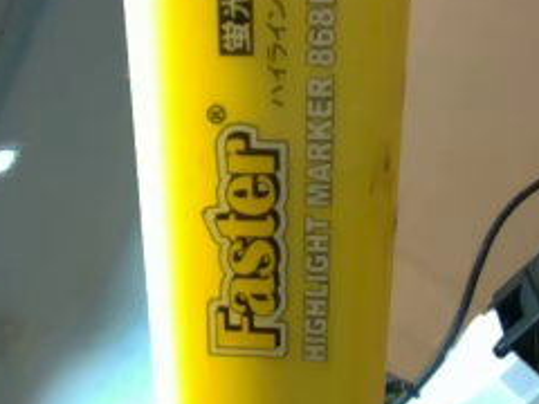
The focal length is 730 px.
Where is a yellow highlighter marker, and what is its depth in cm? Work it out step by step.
Location: (263, 232)
Opposite edges: (149, 298), (387, 298)
Apparent size = 387 - 149 = 238 px
True size ≈ 2.4 cm
Depth = focal length · true size / apparent size = 730 · 2.4 / 238 = 7.4 cm
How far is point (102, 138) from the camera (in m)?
4.112
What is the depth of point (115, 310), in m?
4.380
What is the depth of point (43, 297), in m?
4.389
